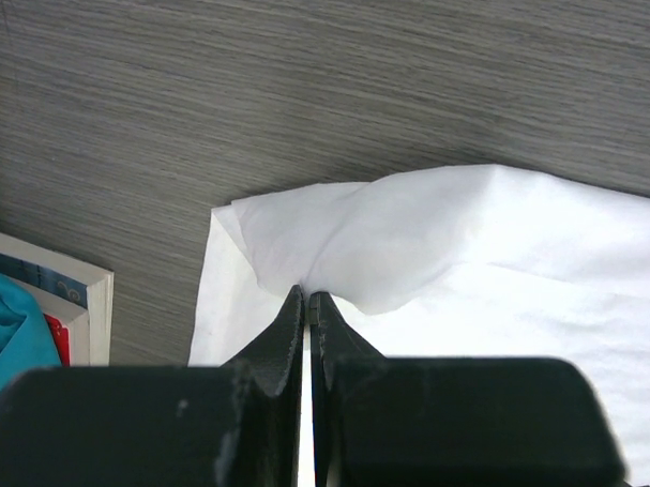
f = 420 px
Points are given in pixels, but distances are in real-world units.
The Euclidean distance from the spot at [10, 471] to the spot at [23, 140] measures 283 millimeters.
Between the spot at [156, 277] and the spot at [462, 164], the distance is 189 millimeters.
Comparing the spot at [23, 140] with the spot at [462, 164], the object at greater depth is the spot at [23, 140].
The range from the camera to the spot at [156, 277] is 259 millimeters.
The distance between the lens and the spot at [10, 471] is 29 millimeters.
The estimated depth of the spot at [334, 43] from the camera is 195 millimeters.
